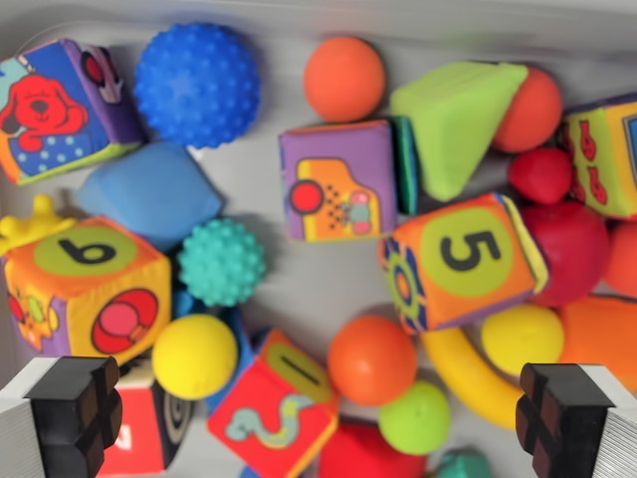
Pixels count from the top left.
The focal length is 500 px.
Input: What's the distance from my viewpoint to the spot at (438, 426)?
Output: 41.2 centimeters.
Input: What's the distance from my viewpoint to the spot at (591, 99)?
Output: 40.2 centimeters.
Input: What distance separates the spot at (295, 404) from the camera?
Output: 38.2 centimeters.
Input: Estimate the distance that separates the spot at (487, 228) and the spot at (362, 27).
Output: 16.1 centimeters.
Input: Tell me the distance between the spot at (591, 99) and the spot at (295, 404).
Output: 33.3 centimeters.
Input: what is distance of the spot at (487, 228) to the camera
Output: 34.7 centimeters.
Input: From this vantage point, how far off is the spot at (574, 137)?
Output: 38.2 centimeters.
